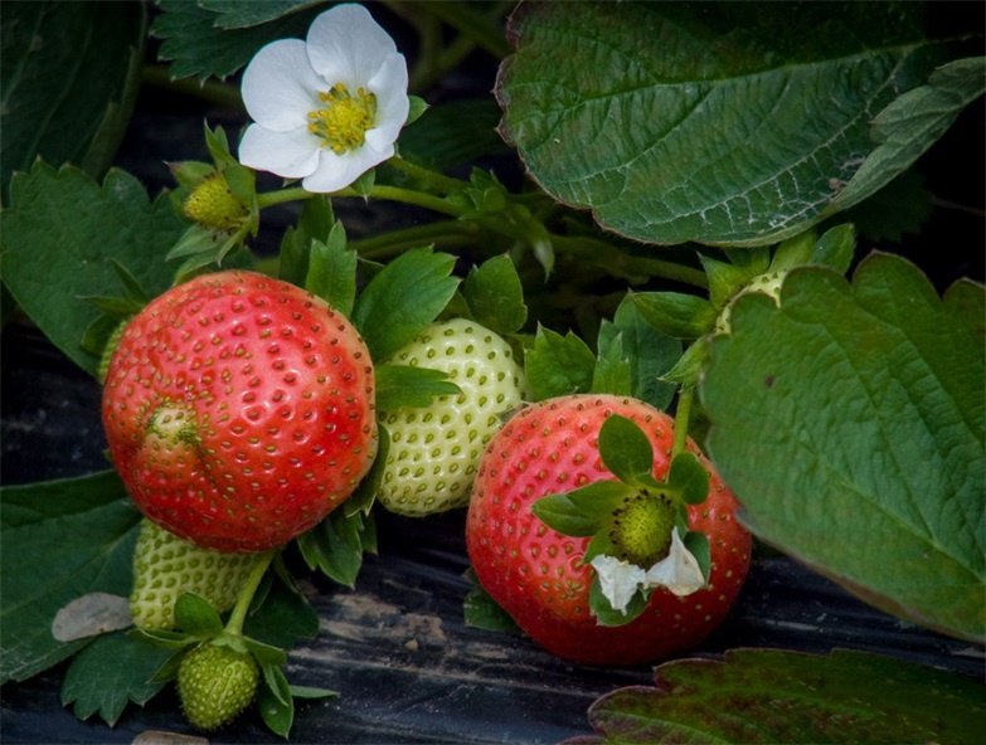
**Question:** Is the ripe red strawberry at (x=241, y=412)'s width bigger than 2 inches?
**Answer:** Nope

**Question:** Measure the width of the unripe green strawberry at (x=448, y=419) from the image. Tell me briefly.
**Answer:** The real width of the unripe green strawberry at (x=448, y=419) is roughly 0.6 inches.

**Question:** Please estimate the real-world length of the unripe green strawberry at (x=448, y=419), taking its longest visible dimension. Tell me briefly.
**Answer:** The estimated length of the unripe green strawberry at (x=448, y=419) is 1.0 inches.

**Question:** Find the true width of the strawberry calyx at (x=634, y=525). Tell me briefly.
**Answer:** The strawberry calyx at (x=634, y=525) measures 0.9 inches across.

